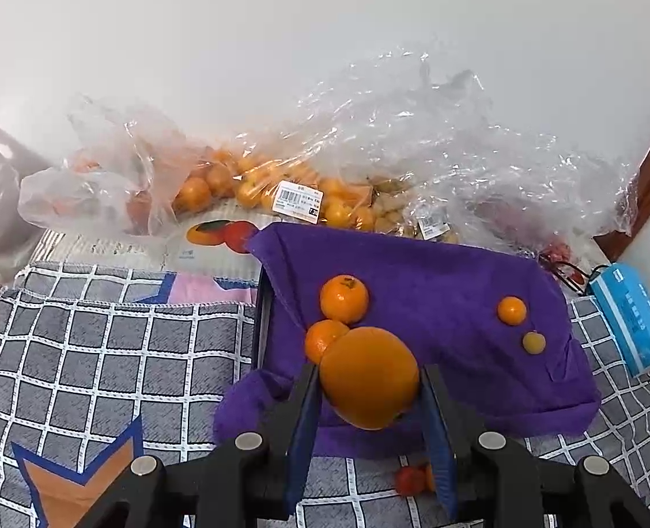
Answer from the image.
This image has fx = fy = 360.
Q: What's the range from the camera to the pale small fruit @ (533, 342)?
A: 12.5 inches.
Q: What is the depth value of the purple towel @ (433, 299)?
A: 14.0 inches.
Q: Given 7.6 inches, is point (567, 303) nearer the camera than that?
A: No.
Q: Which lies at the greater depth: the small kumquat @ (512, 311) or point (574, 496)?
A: The small kumquat @ (512, 311).
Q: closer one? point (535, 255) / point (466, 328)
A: Point (466, 328).
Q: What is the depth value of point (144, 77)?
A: 14.3 inches.
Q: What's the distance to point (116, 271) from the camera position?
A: 12.3 inches.
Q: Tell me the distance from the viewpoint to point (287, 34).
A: 13.8 inches.
